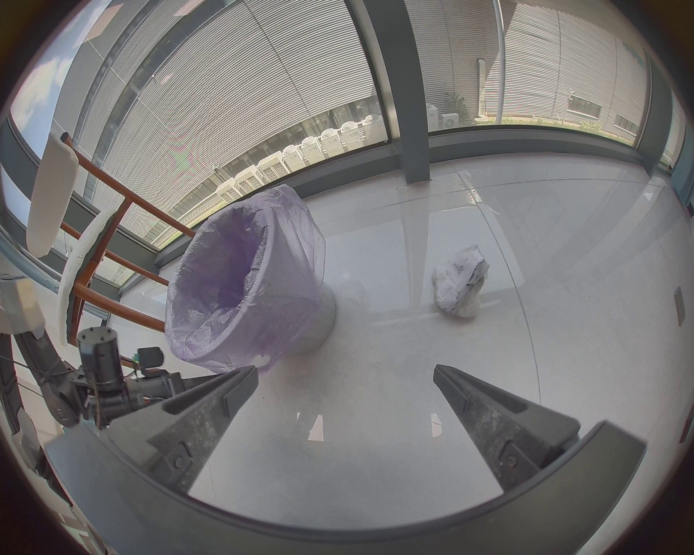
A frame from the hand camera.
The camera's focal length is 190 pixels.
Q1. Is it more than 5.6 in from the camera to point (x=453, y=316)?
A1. yes

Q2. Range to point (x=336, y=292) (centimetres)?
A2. Looks like 40.2 cm.

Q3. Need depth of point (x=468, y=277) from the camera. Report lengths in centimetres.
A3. Roughly 25.0 cm.

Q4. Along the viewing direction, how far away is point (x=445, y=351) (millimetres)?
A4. Maybe 282 mm.

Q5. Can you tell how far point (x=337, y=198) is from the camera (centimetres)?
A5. Approximately 52.1 cm.

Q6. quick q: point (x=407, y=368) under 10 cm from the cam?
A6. no

